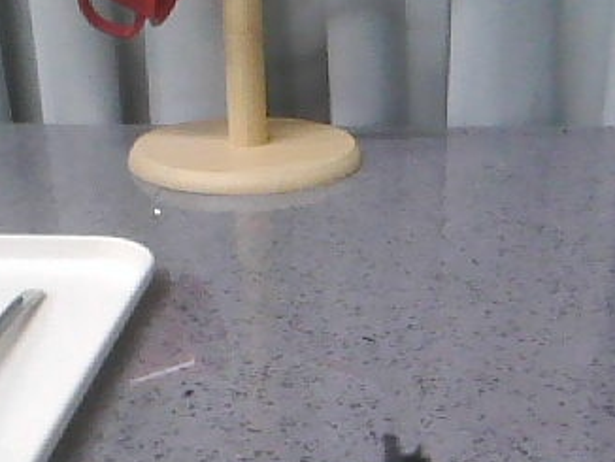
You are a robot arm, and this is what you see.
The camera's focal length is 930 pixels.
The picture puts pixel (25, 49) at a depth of 70.6 cm.
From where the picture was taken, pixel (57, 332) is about 37.8 cm away.
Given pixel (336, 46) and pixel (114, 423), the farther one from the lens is pixel (336, 46).
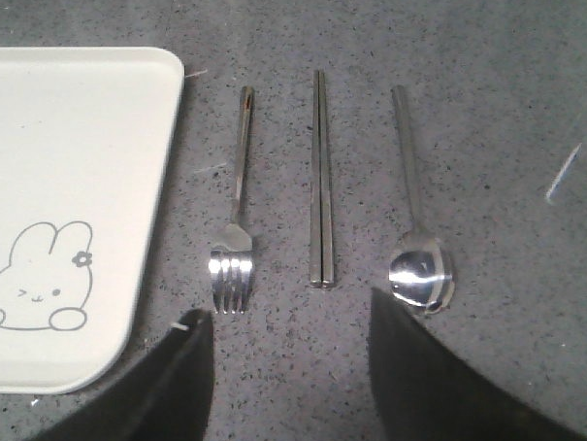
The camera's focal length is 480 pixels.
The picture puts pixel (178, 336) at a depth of 9.6 cm.
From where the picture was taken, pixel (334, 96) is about 36.3 cm away.
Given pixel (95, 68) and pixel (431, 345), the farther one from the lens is pixel (95, 68).
